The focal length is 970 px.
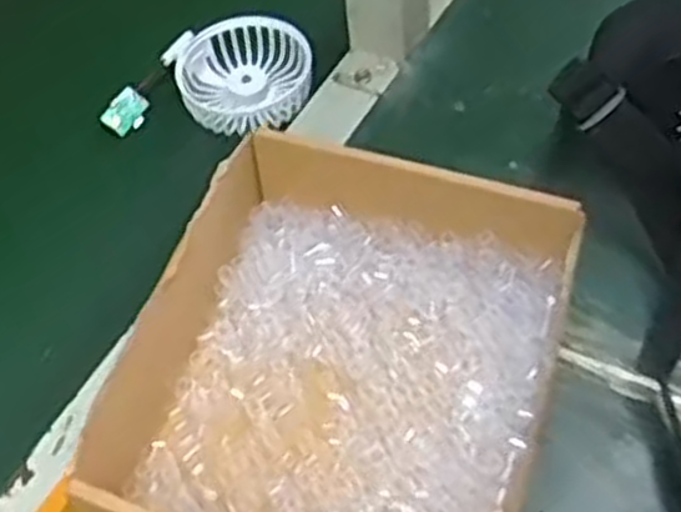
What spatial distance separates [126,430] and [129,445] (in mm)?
12

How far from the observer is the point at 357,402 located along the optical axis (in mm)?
482

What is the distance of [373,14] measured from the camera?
60.2cm

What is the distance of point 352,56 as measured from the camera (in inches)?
24.90

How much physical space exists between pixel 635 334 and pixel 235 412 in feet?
0.662

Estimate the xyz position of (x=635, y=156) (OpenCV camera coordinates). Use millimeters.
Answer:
(152, -53, 523)

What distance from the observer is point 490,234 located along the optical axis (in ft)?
1.623

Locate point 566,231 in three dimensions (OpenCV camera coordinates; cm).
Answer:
(10.4, -1.3, 47.1)

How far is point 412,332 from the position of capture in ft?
1.627

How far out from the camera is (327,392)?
0.487 metres

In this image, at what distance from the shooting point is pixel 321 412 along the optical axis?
481mm

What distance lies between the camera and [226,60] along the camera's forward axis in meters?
0.653

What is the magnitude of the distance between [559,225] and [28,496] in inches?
11.24

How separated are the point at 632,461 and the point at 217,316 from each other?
20.7 centimetres

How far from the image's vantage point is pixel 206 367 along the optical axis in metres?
0.495

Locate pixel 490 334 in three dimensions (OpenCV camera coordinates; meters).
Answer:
(0.070, 0.036, 0.482)

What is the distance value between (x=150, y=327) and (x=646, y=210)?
0.860 feet

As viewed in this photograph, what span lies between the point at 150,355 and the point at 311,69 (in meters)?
0.251
